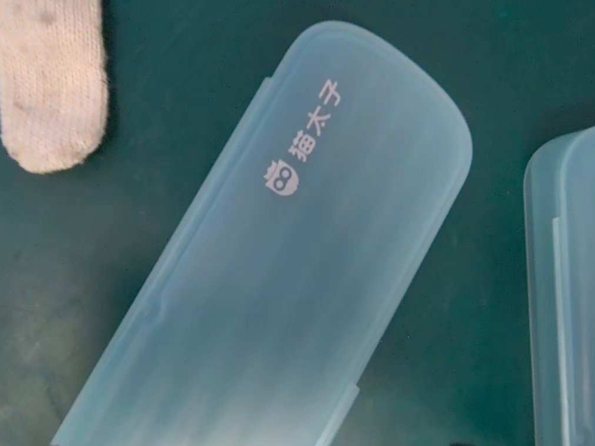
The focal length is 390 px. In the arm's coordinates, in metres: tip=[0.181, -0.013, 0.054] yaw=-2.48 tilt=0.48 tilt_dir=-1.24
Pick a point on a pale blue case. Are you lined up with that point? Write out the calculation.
Pale blue case: pixel (206, 414)
Where the gripper would land: (242, 388)
Offset right in the picture ≈ -0.011 m
Offset up in the picture ≈ -0.006 m
Picture right, in the arm's axes = (cos(yaw), sin(yaw)) = (cos(-2.48), sin(-2.48)) = (-0.789, -0.614)
Picture up, in the arm's axes = (-sin(yaw), cos(yaw)) = (0.614, -0.789)
Move = offset right · picture right + offset up · picture up = -0.011 · (-0.789, -0.614) + (-0.006) · (0.614, -0.789) = (0.005, 0.011) m
New position = tip + move = (0.181, -0.013) + (0.005, 0.011) = (0.186, -0.002) m
Length of the move = √(0.005² + 0.011²) = 0.012 m
Lined up (within 0.02 m)? 0.012 < 0.02, so yes
